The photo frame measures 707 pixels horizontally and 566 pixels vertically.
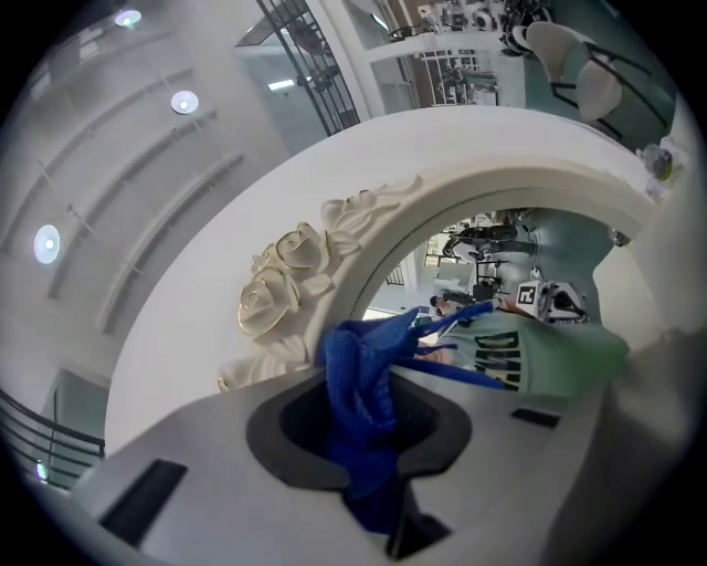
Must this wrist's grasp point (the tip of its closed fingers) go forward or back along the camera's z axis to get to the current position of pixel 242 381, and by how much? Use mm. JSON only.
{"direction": "back", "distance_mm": 29}

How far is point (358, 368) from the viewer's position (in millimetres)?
84

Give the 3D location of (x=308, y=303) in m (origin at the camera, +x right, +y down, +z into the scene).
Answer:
(-0.031, 0.014, 0.111)

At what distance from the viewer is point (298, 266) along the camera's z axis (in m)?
0.12

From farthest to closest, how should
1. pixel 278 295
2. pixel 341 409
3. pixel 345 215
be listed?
pixel 345 215
pixel 278 295
pixel 341 409

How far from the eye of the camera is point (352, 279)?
0.13m

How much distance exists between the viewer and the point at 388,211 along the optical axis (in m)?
0.14

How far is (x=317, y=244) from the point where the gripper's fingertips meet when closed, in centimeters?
9.1

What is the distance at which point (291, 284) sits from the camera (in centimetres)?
11.1

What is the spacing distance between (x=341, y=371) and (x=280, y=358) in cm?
4.0

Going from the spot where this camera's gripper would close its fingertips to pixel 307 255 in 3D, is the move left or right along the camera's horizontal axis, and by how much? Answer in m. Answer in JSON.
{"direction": "left", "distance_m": 0.042}

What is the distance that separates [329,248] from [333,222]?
0.094 feet

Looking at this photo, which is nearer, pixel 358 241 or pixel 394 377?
pixel 394 377

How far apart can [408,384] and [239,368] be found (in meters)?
0.10

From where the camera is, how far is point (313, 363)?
0.313 ft

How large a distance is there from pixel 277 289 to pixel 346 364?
0.218ft

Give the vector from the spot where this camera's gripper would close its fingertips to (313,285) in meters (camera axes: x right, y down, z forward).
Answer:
(-0.037, -0.051, 0.006)

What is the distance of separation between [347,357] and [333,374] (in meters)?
0.01

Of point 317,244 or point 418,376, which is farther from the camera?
point 317,244

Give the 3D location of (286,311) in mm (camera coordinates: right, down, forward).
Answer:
(-44, 19, 103)

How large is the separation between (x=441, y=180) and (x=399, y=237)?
3.10 inches

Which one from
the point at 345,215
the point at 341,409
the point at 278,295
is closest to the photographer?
the point at 341,409

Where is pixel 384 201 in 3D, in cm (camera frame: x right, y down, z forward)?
(2.9, -7.6, 14.7)

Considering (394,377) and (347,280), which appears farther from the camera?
(347,280)

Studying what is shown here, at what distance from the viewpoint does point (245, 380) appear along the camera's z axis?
3.24 inches

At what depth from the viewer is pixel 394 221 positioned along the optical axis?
0.474ft

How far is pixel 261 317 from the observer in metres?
0.10
